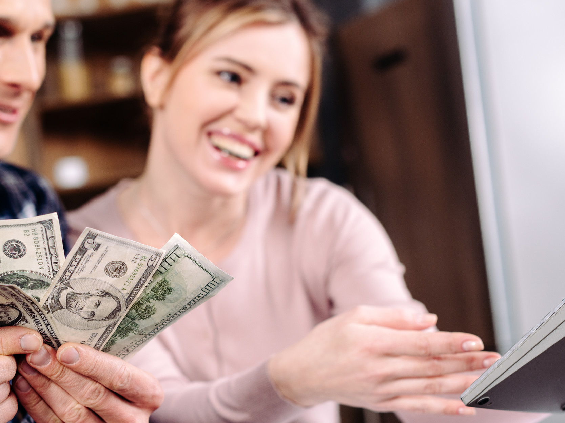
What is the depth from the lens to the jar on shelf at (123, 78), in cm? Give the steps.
Edges: (119, 55), (123, 96)
True size across the line of sight ≈ 20.3 cm
Apparent size = sqrt((123 - 119)^2 + (96 - 55)^2) = 41 px
Focal length ≈ 660 px
Depth = focal length * true size / apparent size = 660 * 20.3 / 41 = 326.8 cm
